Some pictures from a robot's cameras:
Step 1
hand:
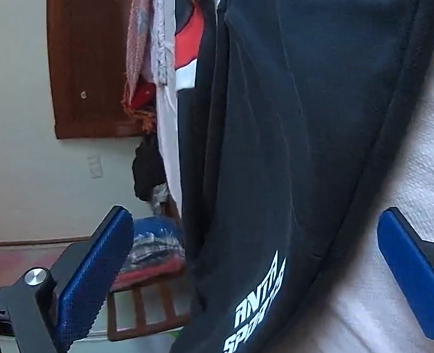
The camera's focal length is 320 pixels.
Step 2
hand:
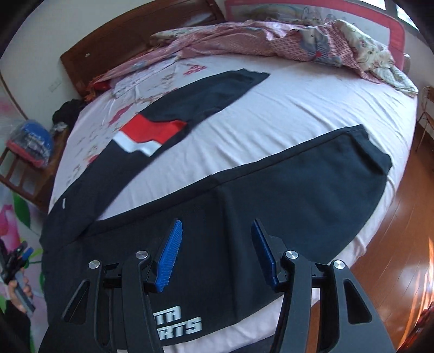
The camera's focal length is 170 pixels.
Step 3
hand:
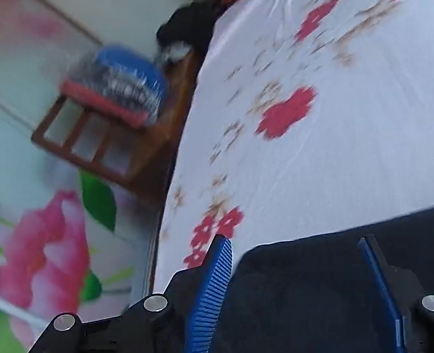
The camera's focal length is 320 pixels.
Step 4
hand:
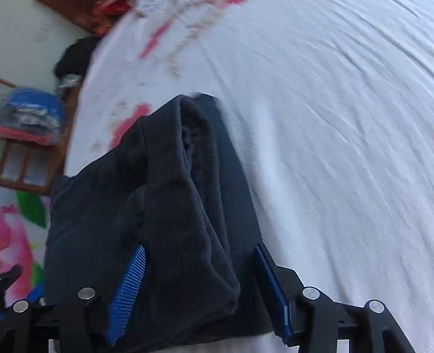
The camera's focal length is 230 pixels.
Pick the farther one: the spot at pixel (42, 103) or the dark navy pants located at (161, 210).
the spot at pixel (42, 103)
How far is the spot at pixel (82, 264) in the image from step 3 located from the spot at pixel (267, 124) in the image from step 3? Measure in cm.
115.5 cm
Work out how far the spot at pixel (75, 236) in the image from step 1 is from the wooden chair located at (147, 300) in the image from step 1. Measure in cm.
107.5 cm
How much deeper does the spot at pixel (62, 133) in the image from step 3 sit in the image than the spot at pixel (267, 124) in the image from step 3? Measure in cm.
77.7 cm
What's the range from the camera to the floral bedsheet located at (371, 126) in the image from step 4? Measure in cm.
13.1 cm
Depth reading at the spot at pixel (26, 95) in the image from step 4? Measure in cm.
85.9 cm
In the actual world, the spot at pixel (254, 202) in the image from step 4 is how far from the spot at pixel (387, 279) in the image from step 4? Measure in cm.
10.8 cm
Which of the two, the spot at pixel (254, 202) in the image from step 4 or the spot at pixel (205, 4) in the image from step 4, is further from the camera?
the spot at pixel (205, 4) in the image from step 4
